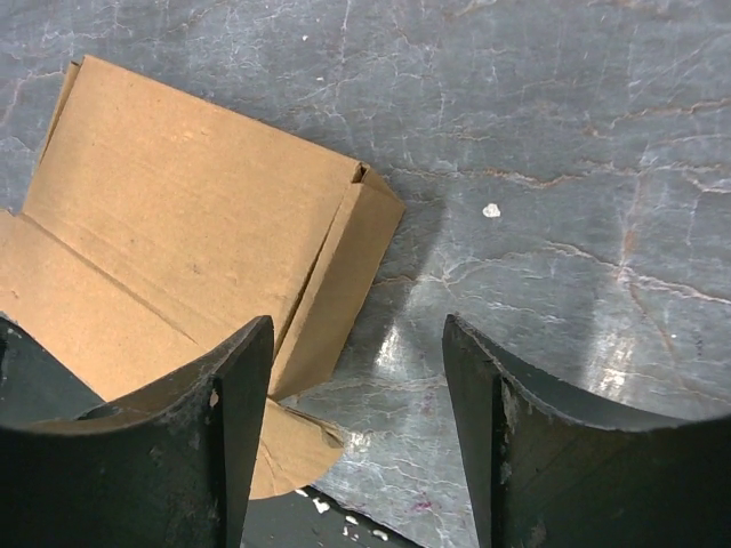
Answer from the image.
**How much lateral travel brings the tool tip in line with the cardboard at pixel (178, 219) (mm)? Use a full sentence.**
In the left-right direction, the cardboard at pixel (178, 219) is displaced from the claw by 75 millimetres to the left.

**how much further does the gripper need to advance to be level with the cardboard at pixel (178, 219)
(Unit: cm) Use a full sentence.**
Projected onto the approach axis, the distance from the fingertips to the cardboard at pixel (178, 219) comes to 5.7 centimetres.

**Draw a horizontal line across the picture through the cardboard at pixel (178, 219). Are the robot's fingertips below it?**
Yes.

